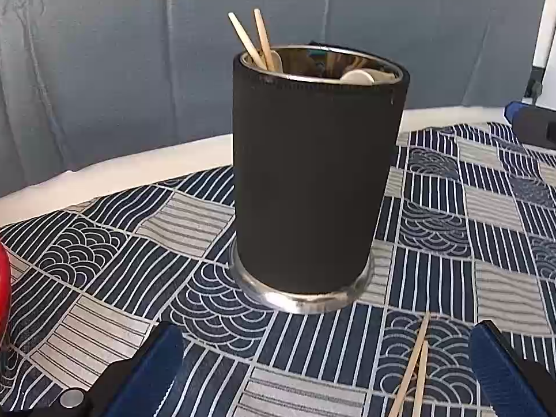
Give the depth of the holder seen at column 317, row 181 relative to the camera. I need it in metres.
Roughly 0.192 m.
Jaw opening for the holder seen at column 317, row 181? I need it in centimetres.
Roughly 9.6 cm.
